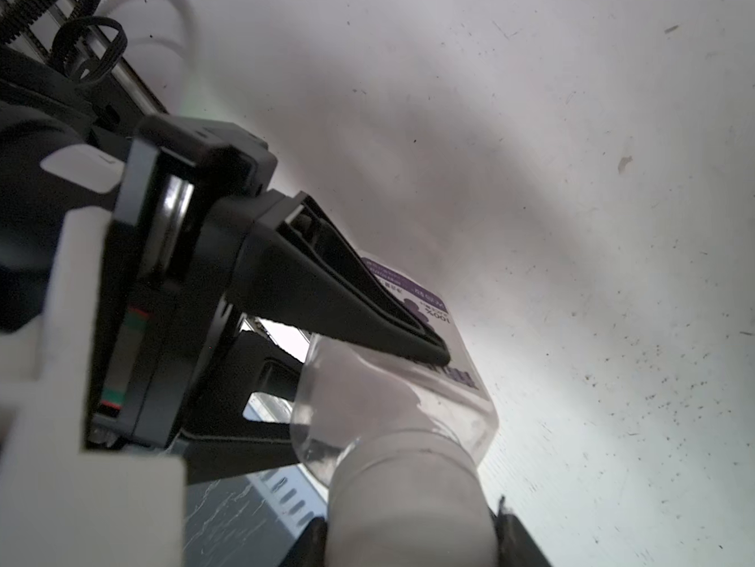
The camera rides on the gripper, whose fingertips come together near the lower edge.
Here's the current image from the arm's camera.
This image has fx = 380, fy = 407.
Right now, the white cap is 1.6 cm from the gripper tips.
